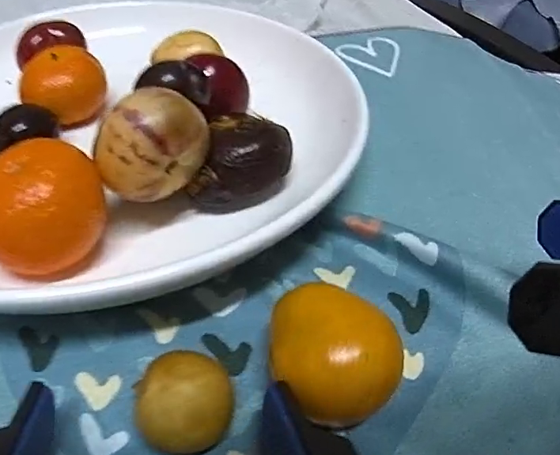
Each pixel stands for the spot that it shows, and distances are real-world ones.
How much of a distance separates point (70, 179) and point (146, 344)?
57 mm

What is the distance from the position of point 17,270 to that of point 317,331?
95mm

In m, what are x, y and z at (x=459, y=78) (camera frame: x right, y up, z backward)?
(0.114, 0.090, -0.275)

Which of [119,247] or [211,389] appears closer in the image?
[211,389]

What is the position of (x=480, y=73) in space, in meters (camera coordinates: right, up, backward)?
(0.131, 0.096, -0.280)

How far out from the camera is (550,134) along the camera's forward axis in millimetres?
241

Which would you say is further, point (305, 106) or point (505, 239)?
point (305, 106)

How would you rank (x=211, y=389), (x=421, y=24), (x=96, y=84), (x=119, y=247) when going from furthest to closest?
(x=421, y=24) → (x=96, y=84) → (x=119, y=247) → (x=211, y=389)

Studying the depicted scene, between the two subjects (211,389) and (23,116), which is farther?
(23,116)

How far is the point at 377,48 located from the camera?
0.981ft

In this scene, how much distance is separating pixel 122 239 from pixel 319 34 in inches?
8.62

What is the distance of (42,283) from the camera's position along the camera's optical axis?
0.486 ft

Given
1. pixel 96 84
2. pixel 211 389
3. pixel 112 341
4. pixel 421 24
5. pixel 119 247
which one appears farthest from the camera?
pixel 421 24

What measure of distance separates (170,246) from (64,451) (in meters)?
0.081

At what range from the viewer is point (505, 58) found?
399 millimetres

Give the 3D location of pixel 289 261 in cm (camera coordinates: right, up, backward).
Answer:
(0.4, -1.2, -17.7)

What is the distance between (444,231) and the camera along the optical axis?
0.195 meters

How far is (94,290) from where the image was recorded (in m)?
0.118

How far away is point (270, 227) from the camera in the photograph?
0.140 m

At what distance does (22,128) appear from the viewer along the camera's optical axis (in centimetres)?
18.3

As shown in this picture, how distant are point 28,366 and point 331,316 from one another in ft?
0.301

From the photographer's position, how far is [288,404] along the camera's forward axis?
0.350 feet
